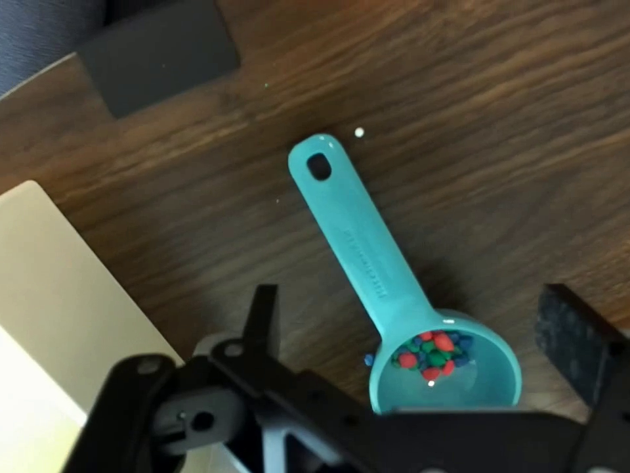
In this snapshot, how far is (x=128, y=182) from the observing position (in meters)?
0.187

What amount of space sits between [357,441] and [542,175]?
0.505 feet

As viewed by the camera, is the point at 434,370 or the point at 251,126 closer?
the point at 251,126

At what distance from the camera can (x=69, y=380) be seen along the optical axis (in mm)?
154

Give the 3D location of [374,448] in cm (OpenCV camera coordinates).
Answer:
(0.9, 3.3, 7.6)

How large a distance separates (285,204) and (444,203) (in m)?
0.065

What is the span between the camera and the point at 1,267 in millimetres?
149

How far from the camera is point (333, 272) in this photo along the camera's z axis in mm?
208

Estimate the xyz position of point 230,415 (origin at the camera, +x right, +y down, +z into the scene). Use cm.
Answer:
(-2.0, 4.3, 11.6)

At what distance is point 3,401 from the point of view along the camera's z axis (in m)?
0.226

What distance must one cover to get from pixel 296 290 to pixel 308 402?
12.2cm

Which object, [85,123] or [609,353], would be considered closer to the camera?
[609,353]

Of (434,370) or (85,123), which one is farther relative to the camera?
(434,370)

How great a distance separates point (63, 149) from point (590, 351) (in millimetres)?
186

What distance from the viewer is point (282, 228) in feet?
0.649

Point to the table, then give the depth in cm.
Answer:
[554,152], 18.9 cm

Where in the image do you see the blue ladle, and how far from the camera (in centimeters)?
(357, 243), 18.1 centimeters

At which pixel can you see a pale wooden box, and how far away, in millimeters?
(49,262), 170 millimeters

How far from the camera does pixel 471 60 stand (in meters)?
0.173

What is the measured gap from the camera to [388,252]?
0.592ft
